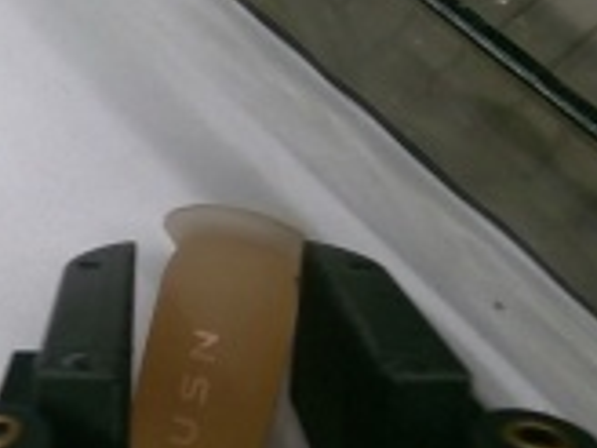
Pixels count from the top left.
Work out how far the spot at 427,431 is from the camera's viewpoint. I need it in mm.
66 mm.
Now determine: the spot at 78,296 or the spot at 267,129, which is farther from the camera?
The spot at 267,129.
How far into the scene is the spot at 314,143, counting from the camera? I need it in mm.
127 mm.
